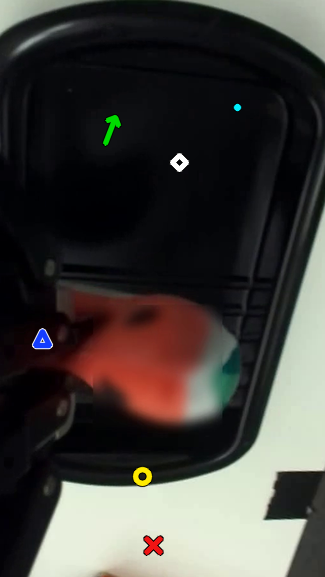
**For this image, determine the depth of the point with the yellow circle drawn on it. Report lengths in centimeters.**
28.7 cm

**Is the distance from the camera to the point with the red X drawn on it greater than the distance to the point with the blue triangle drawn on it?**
yes

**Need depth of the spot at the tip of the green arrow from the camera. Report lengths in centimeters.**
20.5 cm

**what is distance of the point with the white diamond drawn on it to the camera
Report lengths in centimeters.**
21.9 cm

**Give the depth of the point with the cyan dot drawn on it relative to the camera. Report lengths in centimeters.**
20.9 cm

